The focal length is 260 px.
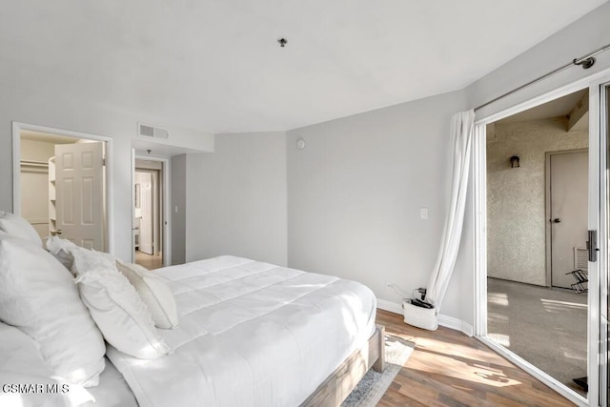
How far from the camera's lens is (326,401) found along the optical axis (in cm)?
141

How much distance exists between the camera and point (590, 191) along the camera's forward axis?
1651mm

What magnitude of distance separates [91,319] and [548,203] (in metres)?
5.38

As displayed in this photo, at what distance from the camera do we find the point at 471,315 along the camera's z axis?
8.41ft

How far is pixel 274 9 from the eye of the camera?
61.9 inches

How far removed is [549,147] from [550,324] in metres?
2.65

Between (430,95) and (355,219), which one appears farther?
(355,219)

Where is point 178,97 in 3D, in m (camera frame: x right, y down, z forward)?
(-1.41, -1.18, 2.91)

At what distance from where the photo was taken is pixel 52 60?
2.14m

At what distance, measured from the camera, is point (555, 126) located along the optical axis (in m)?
3.87

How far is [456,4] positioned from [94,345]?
2468mm

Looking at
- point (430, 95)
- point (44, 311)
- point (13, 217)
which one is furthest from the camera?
point (430, 95)

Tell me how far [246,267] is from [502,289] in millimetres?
3827

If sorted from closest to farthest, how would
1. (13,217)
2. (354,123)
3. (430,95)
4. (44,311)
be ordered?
(44,311) < (13,217) < (430,95) < (354,123)

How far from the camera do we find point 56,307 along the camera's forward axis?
92 cm

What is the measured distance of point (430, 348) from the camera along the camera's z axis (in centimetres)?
235

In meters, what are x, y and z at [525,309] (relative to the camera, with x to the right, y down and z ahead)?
(2.68, 1.29, 3.18)

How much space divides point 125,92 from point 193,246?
2623 millimetres

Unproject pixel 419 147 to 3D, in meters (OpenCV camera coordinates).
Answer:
(1.30, -0.64, 2.96)

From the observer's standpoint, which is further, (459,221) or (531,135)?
(531,135)

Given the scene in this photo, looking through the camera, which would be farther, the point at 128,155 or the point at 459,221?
the point at 128,155

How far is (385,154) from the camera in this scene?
3207 mm

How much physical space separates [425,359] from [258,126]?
3537mm
